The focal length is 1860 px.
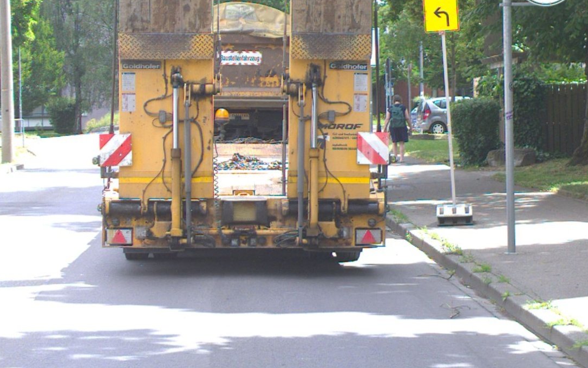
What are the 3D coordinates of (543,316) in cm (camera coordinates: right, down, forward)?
(177, 93, 1320)

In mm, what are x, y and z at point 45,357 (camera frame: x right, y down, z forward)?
(-1518, 1052, 11350)

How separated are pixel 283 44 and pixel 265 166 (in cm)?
750

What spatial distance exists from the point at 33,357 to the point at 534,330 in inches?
148

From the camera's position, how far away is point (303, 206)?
16.1 m

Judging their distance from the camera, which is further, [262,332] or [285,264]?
[285,264]

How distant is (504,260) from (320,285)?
2211 millimetres

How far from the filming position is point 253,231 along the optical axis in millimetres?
16182

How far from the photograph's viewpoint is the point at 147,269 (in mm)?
17652

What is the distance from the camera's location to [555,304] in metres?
13.7

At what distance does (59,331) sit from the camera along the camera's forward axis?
1269 cm

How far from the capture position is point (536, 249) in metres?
18.5

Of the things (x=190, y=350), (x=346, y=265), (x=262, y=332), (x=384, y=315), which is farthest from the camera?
(x=346, y=265)

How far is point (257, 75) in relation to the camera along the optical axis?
27.0 metres

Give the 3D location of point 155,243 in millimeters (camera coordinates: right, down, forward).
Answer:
(-1209, 515, 16118)

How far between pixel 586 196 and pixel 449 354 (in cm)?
1614

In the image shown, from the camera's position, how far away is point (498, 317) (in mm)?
13837

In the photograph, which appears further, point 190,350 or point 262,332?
point 262,332

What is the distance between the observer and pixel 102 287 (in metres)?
15.8

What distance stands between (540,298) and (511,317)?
47cm

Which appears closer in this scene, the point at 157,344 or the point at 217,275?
the point at 157,344

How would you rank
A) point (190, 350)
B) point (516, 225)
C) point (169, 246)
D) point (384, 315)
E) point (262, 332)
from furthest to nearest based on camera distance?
1. point (516, 225)
2. point (169, 246)
3. point (384, 315)
4. point (262, 332)
5. point (190, 350)

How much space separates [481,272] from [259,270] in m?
2.29
